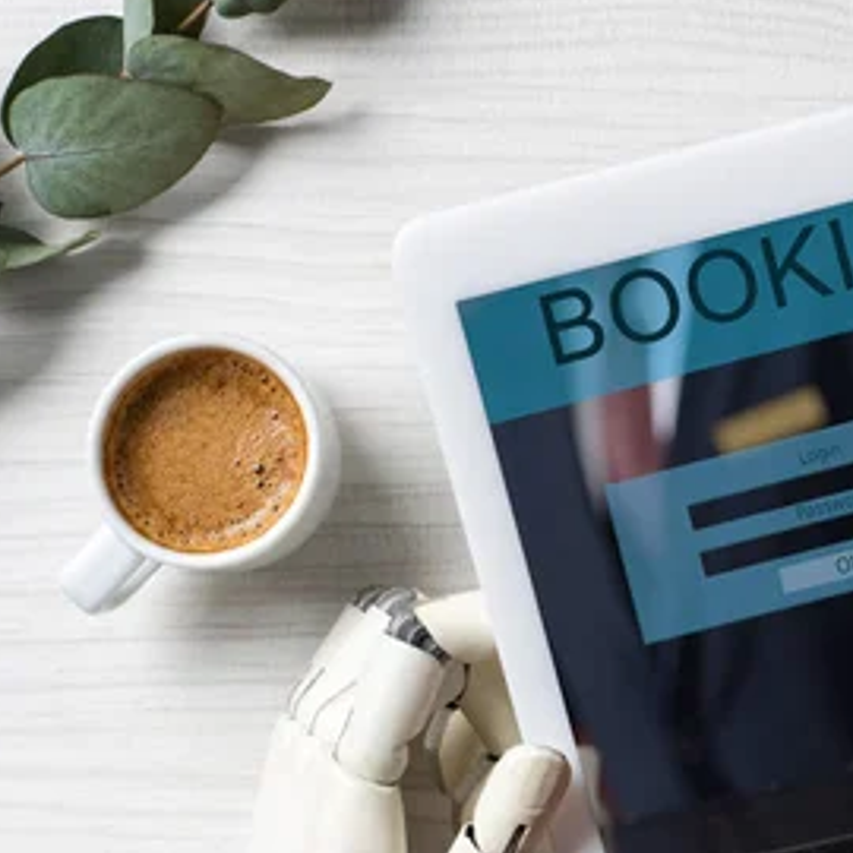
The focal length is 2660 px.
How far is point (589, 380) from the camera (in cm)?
66.6
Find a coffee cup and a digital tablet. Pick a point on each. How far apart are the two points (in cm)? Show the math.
Coffee cup: pixel (200, 465), depth ≈ 71.1 cm
Digital tablet: pixel (851, 601), depth ≈ 67.6 cm
Gap in the image plane ≈ 17.7 cm
Depth gap = 71.1 − 67.6 = 3.5 cm
Total distance = √(gap in the image plane² + depth gap²) = √(17.7² + 3.5²) = 18.0 cm
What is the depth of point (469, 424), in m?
0.67
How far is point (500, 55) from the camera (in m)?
0.74
